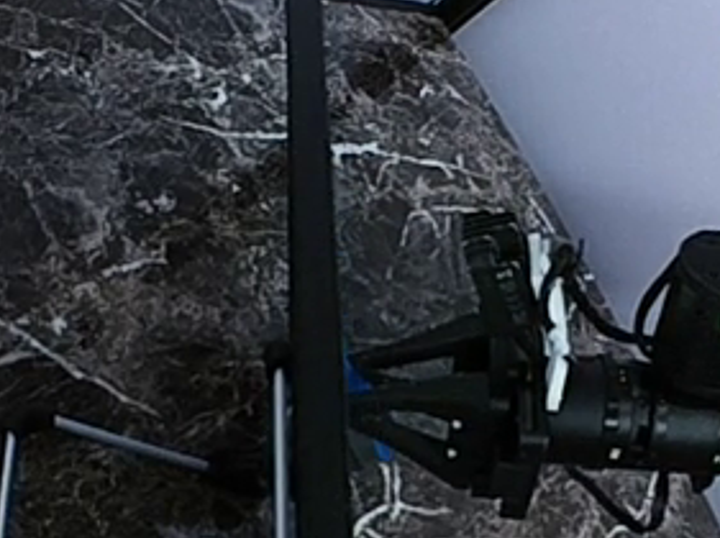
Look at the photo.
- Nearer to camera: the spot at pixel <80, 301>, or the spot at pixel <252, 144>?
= spot at pixel <80, 301>
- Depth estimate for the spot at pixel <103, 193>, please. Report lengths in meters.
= 0.439
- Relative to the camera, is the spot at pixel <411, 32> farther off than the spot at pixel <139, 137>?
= yes
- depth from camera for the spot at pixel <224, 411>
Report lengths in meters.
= 0.424
